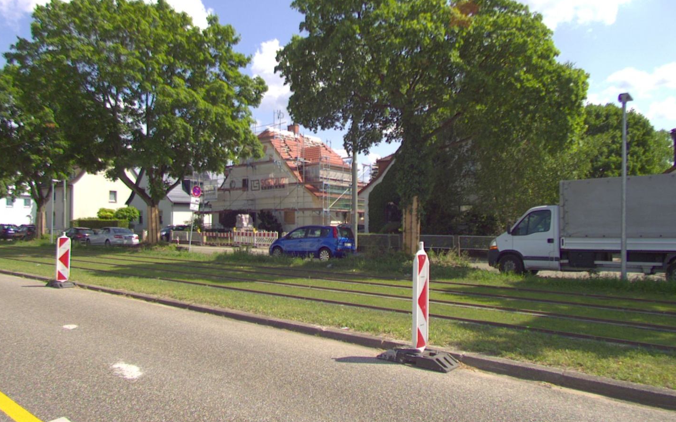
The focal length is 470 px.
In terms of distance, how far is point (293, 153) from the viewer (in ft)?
136

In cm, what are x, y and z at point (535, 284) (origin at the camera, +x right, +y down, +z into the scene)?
(493, 180, 1231)

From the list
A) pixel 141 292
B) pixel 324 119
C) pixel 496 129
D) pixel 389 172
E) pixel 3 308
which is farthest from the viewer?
pixel 389 172

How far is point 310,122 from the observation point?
19174mm

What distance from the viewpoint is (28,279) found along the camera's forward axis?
12.8 metres

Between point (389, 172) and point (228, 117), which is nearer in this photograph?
point (228, 117)

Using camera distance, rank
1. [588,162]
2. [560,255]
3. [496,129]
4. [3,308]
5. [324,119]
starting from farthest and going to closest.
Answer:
[588,162] > [324,119] > [496,129] > [560,255] > [3,308]

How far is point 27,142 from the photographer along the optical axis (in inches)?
1375

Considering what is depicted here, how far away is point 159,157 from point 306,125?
367 inches

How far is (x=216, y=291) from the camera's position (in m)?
10.7

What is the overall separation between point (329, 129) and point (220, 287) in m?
10.1

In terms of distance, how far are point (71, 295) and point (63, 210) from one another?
47714 millimetres

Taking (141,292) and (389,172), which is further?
(389,172)

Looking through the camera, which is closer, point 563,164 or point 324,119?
point 324,119

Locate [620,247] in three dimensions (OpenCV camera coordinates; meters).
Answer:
(7.33, 0.92, 12.92)

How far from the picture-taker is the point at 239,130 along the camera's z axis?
25078 millimetres

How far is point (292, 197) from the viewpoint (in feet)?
126

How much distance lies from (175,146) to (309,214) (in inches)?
538

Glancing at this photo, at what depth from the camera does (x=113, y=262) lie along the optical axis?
19.8m

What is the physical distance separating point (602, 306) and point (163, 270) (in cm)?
1305

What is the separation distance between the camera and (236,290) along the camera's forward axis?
10.8 metres

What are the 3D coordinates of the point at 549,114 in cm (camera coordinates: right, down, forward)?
(604, -270, 1411)

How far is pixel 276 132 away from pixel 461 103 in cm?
3008
